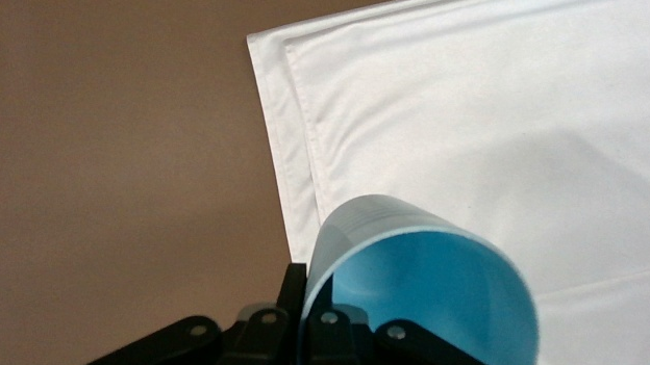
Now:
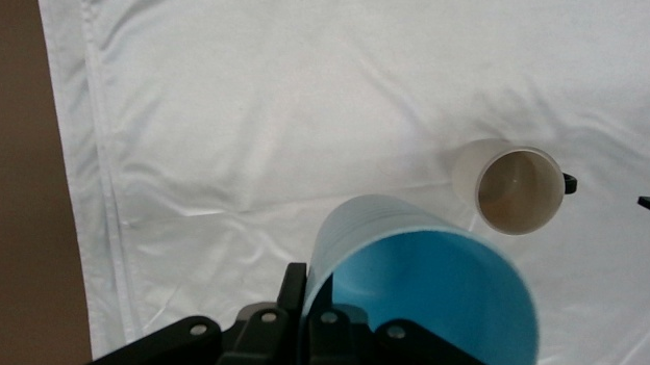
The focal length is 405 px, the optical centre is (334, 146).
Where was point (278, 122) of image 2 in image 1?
[508, 215]
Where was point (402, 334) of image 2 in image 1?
on the gripper
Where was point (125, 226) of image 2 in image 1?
hidden
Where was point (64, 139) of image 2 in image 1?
[294, 255]
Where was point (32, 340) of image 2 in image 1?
out of view
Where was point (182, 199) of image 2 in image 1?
hidden
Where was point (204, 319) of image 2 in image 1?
on the gripper
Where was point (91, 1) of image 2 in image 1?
[316, 121]
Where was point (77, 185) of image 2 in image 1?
hidden
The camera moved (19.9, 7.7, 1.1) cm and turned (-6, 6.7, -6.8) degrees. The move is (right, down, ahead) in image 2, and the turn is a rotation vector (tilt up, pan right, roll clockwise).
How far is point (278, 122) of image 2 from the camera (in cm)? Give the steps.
In image 1: (508, 215)
Lens distortion: small
With the camera's turn undone = (508, 215) rotated by (6, -6.7, 6.8) degrees = (446, 186)
Disparity in x = 446 − 278 = 168 px
Pixels from centre = 446 − 334 = 112 px
Depth = (focal length × move right − pixels from centre × move ahead) ÷ disparity = (405 × 19.9 − 112 × 1.1) ÷ 168 = (8059.5 − 123.2) ÷ 168 = 7936.3 ÷ 168 = 47.2 cm
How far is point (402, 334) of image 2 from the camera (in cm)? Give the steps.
In image 1: it moves with the camera, so can't triangulate
Depth by eye ≈ 10.8 cm
